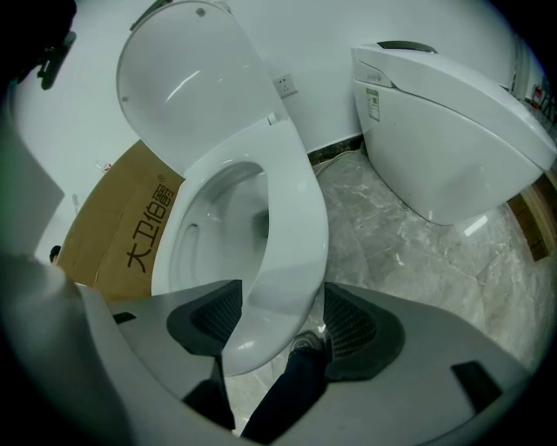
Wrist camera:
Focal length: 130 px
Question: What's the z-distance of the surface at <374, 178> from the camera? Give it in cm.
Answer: It's 53.7 centimeters away.

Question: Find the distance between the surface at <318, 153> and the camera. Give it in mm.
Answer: Estimated at 683 millimeters.

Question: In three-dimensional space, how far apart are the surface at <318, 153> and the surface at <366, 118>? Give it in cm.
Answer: The distance is about 33.4 centimeters.

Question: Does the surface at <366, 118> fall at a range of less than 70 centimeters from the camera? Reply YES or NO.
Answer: YES

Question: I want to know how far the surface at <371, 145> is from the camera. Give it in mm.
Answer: Roughly 466 millimeters from the viewpoint.

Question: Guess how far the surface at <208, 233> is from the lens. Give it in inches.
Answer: 13.5 inches.

